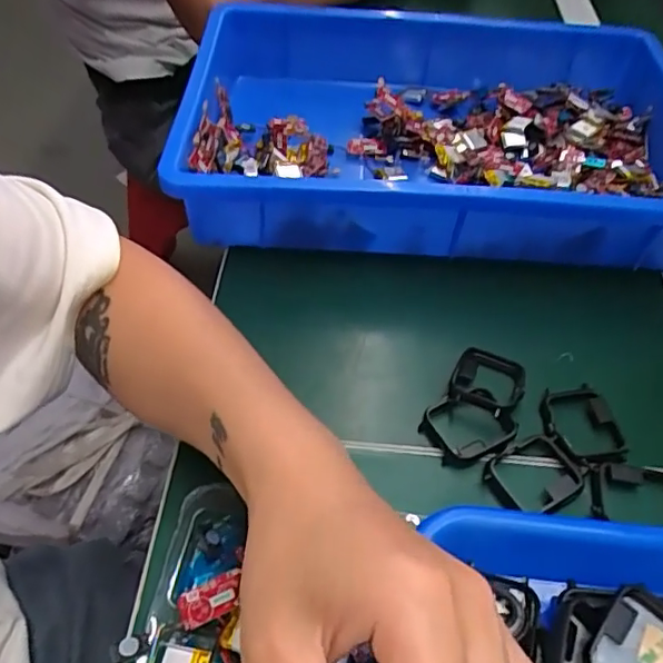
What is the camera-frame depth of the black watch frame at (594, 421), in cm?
33.5
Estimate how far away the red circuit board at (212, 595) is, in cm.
25.8
